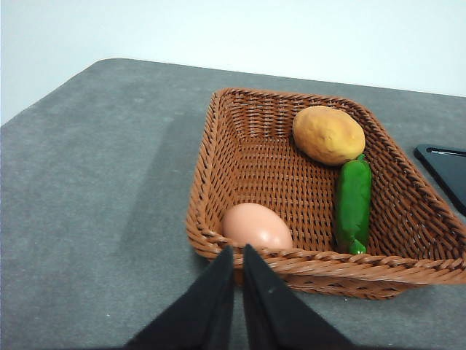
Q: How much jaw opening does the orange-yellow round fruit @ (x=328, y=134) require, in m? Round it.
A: 0.09 m
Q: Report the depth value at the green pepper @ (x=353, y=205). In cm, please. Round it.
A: 29 cm
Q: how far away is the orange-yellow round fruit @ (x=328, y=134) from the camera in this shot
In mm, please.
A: 353 mm
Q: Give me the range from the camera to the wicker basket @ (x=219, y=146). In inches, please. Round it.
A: 13 in
